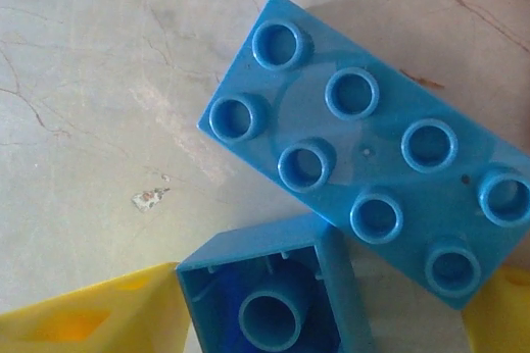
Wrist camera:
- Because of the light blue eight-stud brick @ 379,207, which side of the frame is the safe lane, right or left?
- Left
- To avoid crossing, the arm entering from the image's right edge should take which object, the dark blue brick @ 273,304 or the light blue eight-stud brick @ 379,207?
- The light blue eight-stud brick
